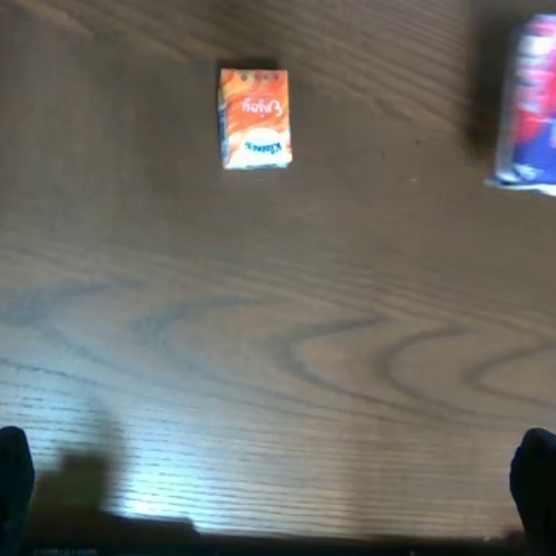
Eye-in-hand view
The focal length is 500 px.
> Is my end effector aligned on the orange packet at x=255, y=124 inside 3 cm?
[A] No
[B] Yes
B
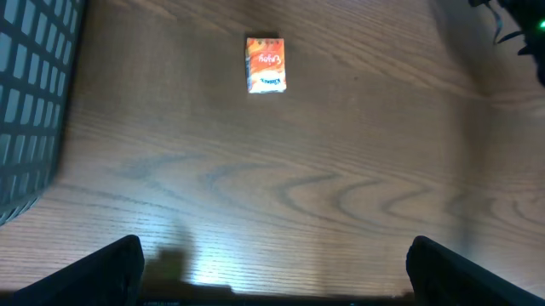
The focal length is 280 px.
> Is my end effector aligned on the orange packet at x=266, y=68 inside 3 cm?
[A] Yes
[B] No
A
